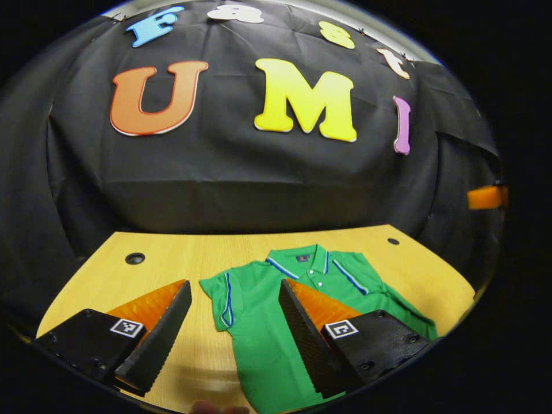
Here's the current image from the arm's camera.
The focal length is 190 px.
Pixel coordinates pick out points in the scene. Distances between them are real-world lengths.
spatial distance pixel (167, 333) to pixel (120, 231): 57.3 cm.
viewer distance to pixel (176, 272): 33.0 cm.
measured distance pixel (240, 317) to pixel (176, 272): 18.5 cm.
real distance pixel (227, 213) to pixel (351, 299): 40.2 cm.
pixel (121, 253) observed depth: 33.4 cm.
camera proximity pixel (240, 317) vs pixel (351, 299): Pixel (240, 317).
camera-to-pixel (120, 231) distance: 43.3 cm.
